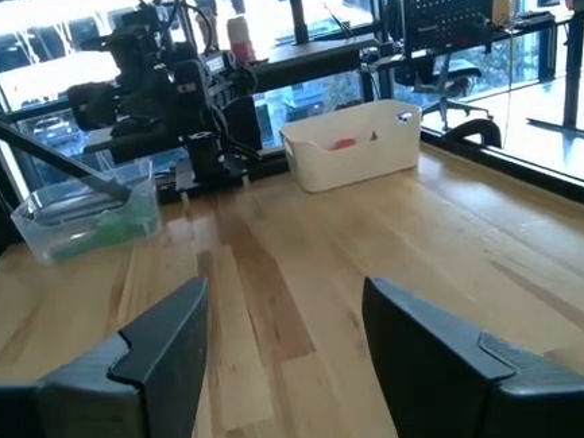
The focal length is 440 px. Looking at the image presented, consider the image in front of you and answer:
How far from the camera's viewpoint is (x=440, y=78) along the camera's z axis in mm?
3670

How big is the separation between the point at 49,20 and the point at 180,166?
2791 millimetres

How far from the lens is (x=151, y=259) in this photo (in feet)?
1.792

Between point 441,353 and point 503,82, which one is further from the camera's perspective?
point 503,82

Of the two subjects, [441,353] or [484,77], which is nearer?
[441,353]

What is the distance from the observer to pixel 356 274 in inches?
17.31

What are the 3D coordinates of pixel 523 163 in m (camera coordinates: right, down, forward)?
(0.287, -0.069, 0.572)

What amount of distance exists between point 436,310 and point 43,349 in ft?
1.409

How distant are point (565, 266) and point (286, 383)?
26.4cm

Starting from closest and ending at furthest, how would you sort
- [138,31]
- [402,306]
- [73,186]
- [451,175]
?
[402,306] < [138,31] < [451,175] < [73,186]

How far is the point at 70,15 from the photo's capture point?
285.8cm

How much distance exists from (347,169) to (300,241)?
174 mm

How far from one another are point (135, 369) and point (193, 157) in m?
0.696

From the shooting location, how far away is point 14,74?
9.485 ft

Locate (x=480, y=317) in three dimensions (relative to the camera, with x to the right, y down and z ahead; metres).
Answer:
(0.146, 0.077, 0.357)

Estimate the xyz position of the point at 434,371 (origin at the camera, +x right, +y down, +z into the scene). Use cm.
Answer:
(2.4, 2.5, 7.5)

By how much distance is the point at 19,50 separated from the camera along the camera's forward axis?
2843 mm

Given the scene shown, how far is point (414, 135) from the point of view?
0.660 metres

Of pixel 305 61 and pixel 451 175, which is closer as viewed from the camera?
pixel 451 175

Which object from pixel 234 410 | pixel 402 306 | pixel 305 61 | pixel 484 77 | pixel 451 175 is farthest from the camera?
pixel 484 77

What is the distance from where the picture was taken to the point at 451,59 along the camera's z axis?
3.695 meters

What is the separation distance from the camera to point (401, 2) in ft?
7.510

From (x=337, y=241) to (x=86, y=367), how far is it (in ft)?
1.490
